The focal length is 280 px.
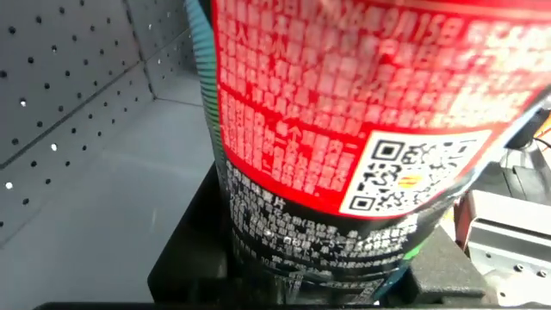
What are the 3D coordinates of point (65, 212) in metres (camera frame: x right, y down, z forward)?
(-0.192, 0.048, 0.256)

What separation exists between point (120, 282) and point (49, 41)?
0.683 feet

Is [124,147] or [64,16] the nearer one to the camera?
[64,16]

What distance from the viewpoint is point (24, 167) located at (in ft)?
0.777

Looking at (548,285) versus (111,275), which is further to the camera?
(548,285)

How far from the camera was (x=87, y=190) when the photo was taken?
10.76 inches

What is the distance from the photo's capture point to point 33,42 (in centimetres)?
22.3

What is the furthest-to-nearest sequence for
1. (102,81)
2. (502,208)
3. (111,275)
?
(502,208), (102,81), (111,275)

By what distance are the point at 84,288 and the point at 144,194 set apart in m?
0.092

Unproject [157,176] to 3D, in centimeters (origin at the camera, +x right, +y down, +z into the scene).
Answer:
(-12.2, 1.8, 29.3)

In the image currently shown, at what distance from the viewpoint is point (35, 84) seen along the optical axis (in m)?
0.231

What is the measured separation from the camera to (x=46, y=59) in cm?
23.6

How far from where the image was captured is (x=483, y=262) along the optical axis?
1.208 feet

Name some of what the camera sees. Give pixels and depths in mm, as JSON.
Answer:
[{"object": "pegboard", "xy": [59, 95], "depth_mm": 254}]

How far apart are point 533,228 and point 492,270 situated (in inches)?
3.79

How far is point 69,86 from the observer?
0.858 ft

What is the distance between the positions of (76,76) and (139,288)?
20.5 cm

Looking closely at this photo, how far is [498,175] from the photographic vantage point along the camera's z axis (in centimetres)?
47.2
